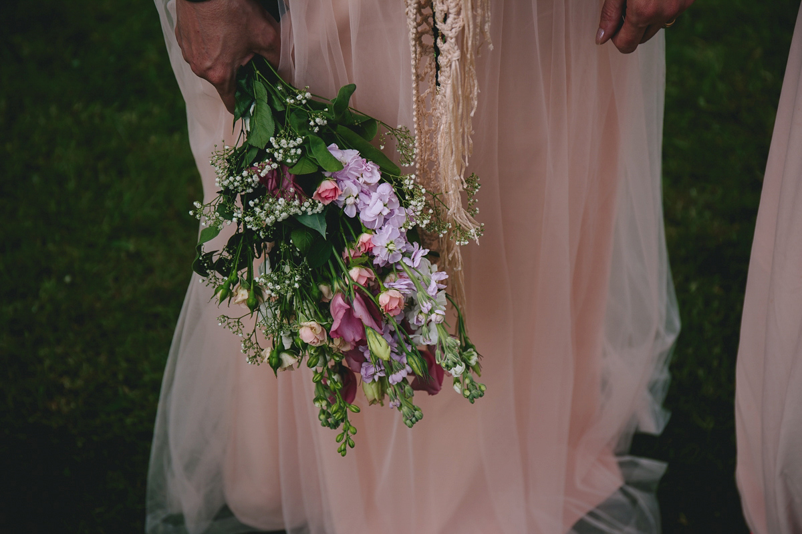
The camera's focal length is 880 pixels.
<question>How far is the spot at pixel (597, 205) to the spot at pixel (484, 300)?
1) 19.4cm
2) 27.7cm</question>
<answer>1</answer>
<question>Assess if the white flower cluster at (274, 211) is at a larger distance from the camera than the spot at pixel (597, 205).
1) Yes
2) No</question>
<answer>2</answer>
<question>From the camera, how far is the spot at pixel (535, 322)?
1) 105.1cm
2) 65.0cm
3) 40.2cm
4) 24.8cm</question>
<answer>1</answer>
